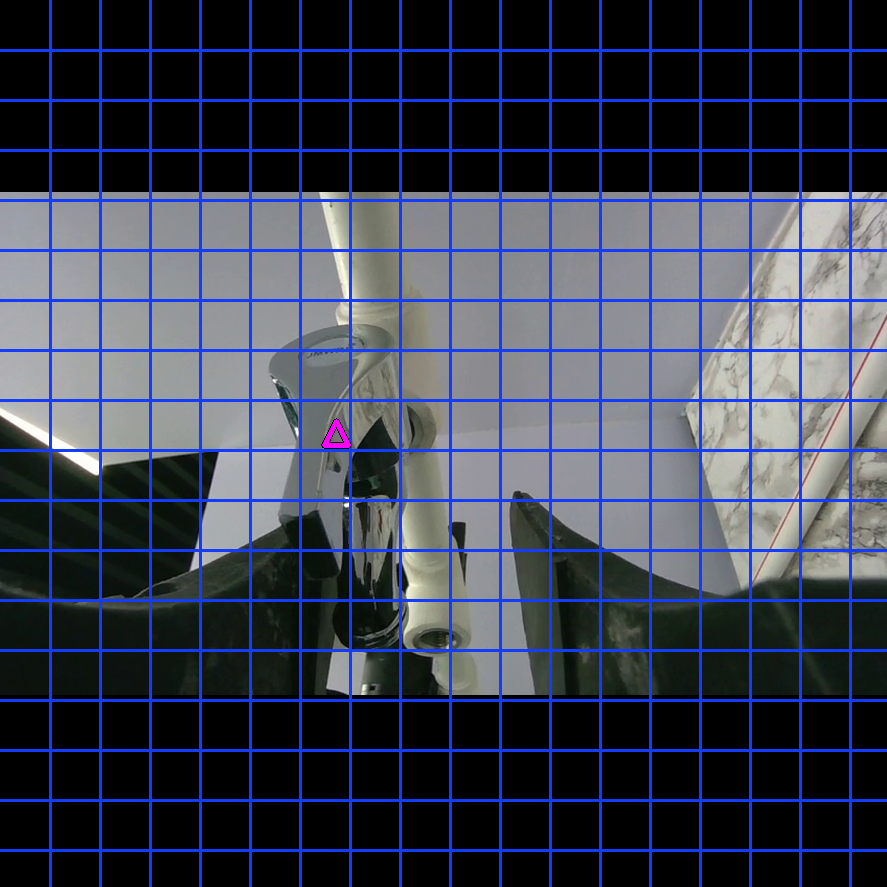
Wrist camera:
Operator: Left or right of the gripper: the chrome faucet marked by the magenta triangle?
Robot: left
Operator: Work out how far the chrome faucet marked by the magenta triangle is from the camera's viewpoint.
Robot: 8.4 centimeters
